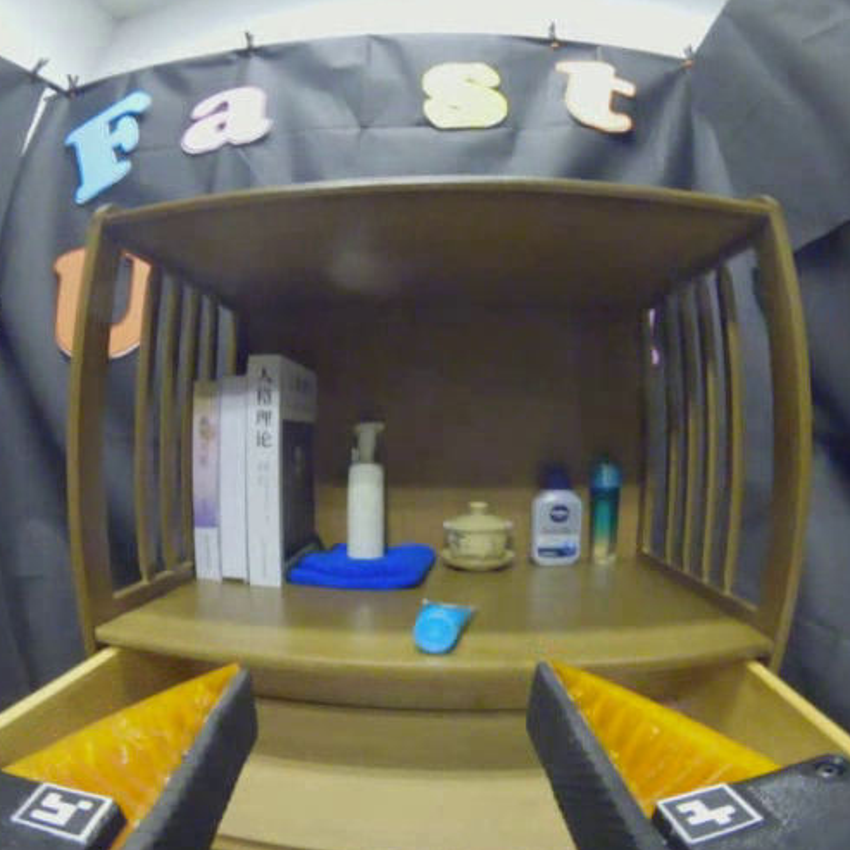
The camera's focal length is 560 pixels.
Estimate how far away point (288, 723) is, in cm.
41.3
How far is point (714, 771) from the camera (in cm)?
7.6
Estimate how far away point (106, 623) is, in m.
0.38
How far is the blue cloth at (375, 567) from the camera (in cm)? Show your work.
Actual span ≈ 14.9 cm
Edge pixels: (293, 567), (430, 567)
Span in pixels = 430 - 293 = 137 px
Distance = focal length * actual span / span in pixels = 560 * 14.9 / 137 = 60.9 cm
